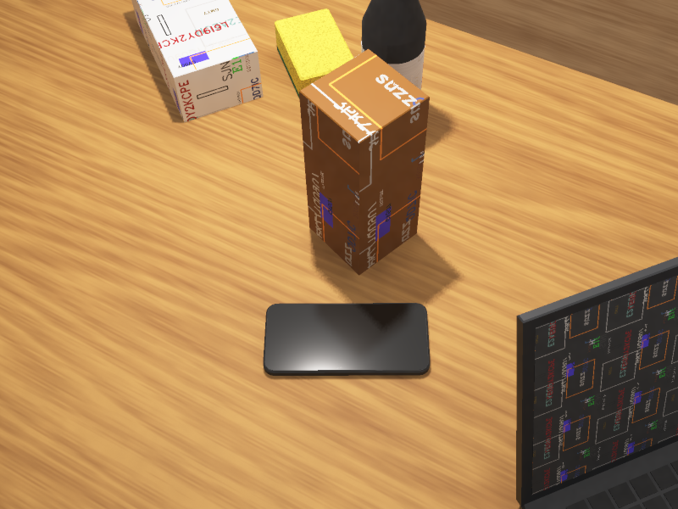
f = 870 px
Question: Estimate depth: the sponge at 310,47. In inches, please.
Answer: about 36.7 in

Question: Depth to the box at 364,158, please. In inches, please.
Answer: about 26.8 in

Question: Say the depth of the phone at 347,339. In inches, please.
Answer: about 30.2 in

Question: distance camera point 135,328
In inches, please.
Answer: about 31.0 in

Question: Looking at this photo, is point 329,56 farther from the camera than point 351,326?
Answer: yes

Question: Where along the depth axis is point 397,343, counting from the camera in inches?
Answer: about 30.1 in

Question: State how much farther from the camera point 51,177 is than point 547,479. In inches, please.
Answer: about 8.7 in

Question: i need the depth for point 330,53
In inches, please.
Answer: about 36.4 in

